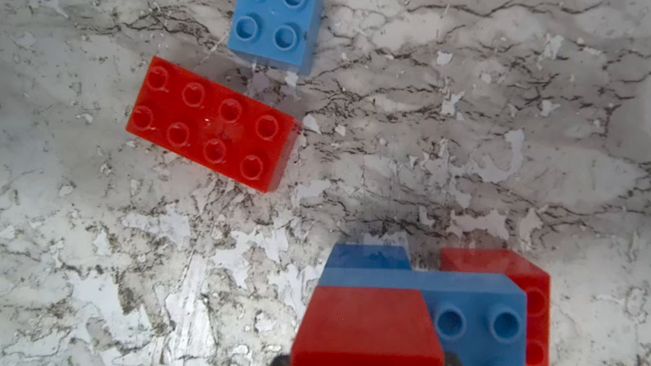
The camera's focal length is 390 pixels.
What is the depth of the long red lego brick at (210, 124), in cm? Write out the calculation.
Actual size ≈ 6.6 cm
Opposite edges: (139, 93), (287, 158)
Size in the image = √((287 − 139)² + (158 − 93)²) = 162 px
Distance from the camera = focal length × actual size / size in the image = 390 × 6.6 / 162 = 15.9 cm
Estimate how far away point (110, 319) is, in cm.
18.0
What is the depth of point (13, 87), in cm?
18.2
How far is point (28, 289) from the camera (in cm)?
18.1
